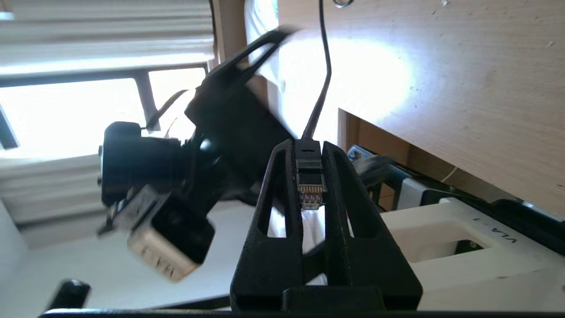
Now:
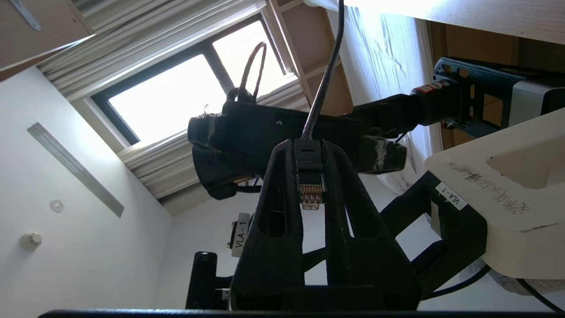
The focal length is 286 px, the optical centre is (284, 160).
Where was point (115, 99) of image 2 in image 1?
[7, 92]
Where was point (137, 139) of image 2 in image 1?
[15, 144]
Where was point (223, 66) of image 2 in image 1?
[152, 96]
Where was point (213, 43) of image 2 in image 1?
[149, 73]
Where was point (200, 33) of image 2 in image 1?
[139, 59]
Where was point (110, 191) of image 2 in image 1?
out of view
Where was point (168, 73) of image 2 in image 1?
[89, 86]
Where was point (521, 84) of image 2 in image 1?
[408, 180]
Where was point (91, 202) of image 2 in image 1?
out of view
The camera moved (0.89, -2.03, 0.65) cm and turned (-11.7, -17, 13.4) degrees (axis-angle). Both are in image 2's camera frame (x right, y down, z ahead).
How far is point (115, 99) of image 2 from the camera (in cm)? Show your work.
Same point in image 1: (7, 92)
Lens distortion: small
With the camera's turn undone = (7, 92) rotated by (11.7, 17, -13.4) degrees = (118, 96)
Disparity in x = 118 − 115 = 3 px, too small to triangulate
Depth by eye ≈ 321.6 cm
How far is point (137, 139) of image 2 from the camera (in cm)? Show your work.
Same point in image 1: (15, 144)
Lens distortion: small
With the camera's turn undone = (15, 144) rotated by (11.7, 17, -13.4) degrees = (138, 136)
Disparity in y = 136 − 139 = -3 px, too small to triangulate
Depth by eye ≈ 345.3 cm
